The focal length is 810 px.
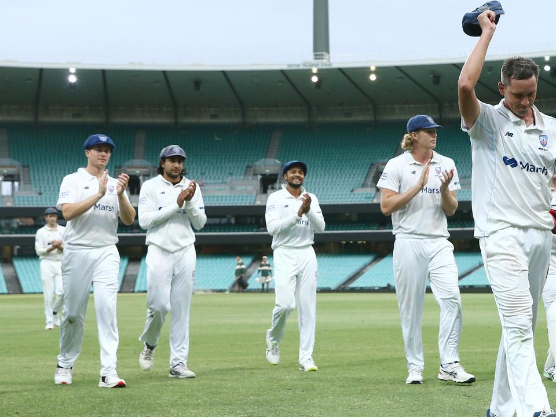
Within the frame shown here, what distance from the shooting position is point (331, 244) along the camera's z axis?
51263 millimetres

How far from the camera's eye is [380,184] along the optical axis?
344 inches

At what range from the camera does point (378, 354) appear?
36.1ft

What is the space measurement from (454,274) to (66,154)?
48.1 m

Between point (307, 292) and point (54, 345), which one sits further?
point (54, 345)

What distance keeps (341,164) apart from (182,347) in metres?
45.6

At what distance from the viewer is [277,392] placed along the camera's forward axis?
24.4ft

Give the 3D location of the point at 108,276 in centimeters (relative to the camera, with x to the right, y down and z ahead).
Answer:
(-177, 71, 840)

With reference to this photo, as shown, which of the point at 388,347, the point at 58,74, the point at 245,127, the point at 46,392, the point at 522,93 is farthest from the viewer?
the point at 245,127

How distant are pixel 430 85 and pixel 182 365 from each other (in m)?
42.9

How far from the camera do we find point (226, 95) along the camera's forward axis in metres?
52.3

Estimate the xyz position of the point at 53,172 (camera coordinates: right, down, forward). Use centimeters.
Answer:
(-1457, -231, 5220)

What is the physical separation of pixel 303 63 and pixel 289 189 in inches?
1396

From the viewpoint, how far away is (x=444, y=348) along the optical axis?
319 inches

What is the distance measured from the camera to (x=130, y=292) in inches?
1774

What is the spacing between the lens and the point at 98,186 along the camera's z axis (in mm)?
8720

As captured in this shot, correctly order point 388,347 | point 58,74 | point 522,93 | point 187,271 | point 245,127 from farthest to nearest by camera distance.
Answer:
point 245,127 → point 58,74 → point 388,347 → point 187,271 → point 522,93

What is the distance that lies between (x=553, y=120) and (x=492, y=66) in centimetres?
3979

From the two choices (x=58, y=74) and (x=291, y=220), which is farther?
(x=58, y=74)

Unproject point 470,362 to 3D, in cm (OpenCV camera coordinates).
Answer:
(234, 187, 979)

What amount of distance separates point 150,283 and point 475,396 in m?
3.89

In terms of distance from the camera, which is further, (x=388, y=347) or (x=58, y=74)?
(x=58, y=74)

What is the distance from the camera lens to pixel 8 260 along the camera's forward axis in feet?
163
